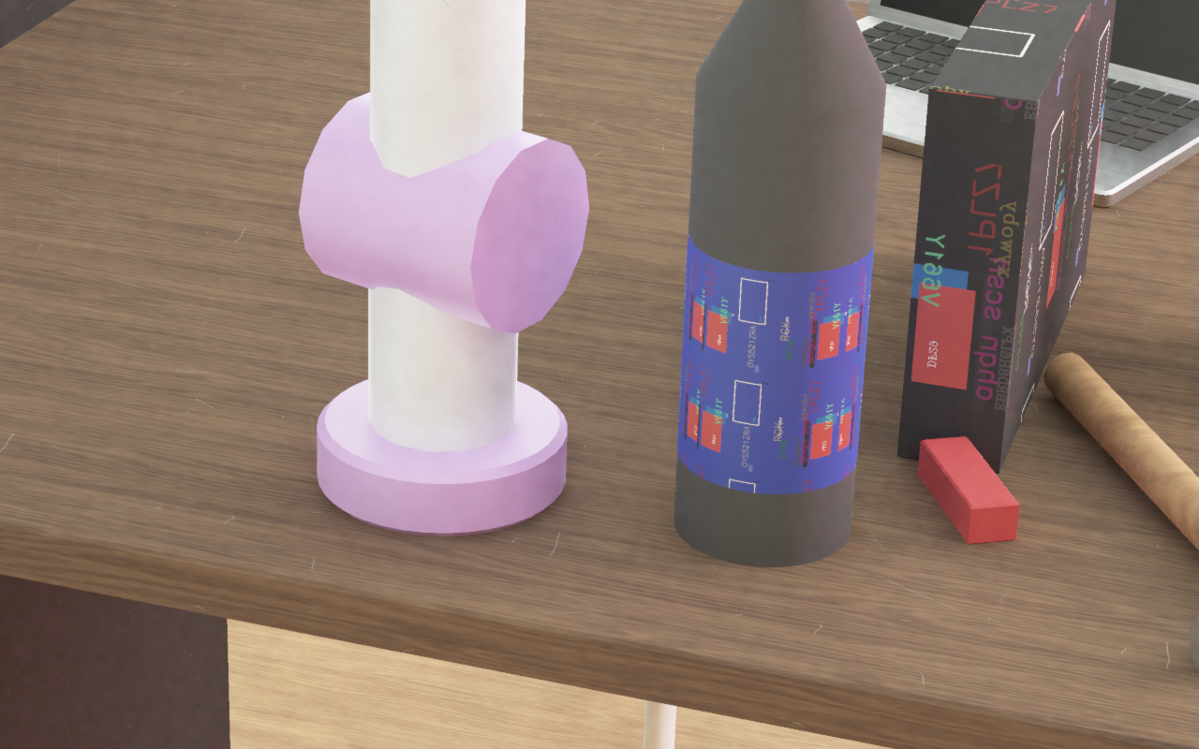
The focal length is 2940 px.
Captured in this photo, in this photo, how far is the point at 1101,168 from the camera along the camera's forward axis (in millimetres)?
1882

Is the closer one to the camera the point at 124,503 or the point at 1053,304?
the point at 124,503

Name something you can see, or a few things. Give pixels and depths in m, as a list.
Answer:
- block (968,491): 1.452 m

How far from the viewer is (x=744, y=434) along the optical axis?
1.39 m

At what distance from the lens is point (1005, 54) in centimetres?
148.9

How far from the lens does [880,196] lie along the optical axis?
185.8cm

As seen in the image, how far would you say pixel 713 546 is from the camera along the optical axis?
56.07 inches

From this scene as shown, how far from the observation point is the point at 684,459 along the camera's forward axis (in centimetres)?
142.6

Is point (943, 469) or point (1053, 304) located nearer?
point (943, 469)

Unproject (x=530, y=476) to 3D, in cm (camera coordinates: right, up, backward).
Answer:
(-3.4, -5.0, -143.9)

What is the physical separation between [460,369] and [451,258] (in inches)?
2.95

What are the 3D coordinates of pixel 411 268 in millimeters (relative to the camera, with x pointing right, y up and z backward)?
(-89, 50, -1389)

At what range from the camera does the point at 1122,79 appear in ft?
6.68

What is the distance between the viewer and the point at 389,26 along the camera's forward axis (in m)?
1.36

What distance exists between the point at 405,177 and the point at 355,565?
187 millimetres

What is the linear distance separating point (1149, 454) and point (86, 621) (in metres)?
1.11

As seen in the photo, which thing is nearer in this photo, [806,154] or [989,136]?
[806,154]

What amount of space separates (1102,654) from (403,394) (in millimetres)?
357
